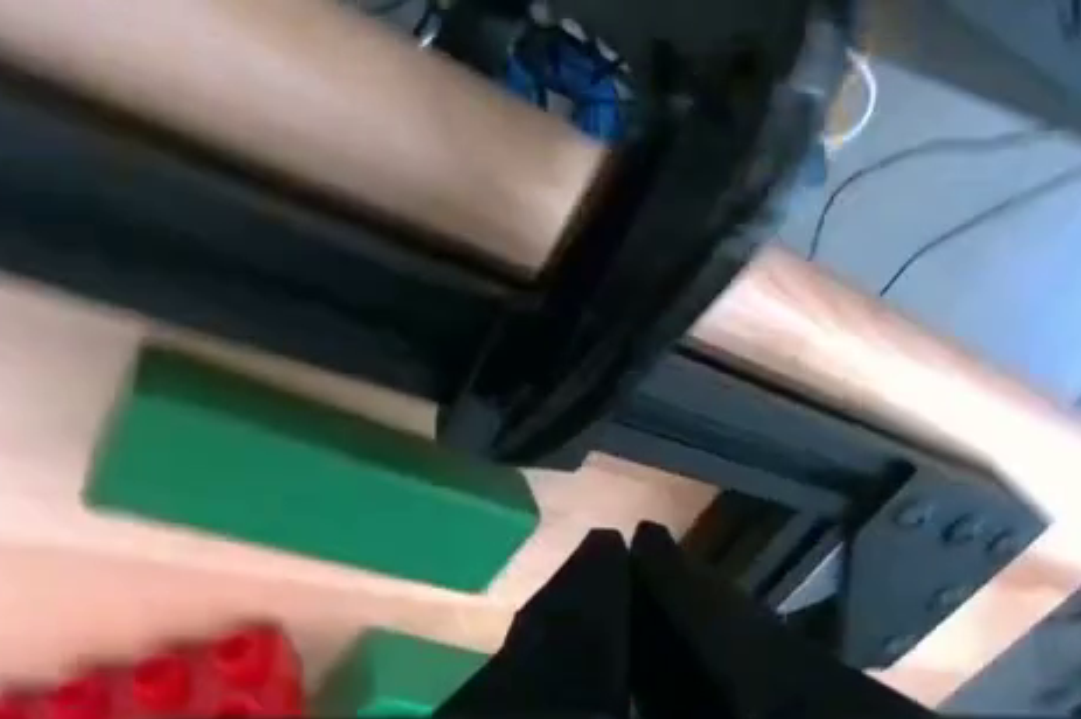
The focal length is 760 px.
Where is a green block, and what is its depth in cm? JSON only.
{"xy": [229, 458], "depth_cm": 11.7}
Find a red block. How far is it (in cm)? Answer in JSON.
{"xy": [225, 678], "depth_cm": 14.9}
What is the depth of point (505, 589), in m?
0.175
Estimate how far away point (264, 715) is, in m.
0.151
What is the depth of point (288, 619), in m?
0.161
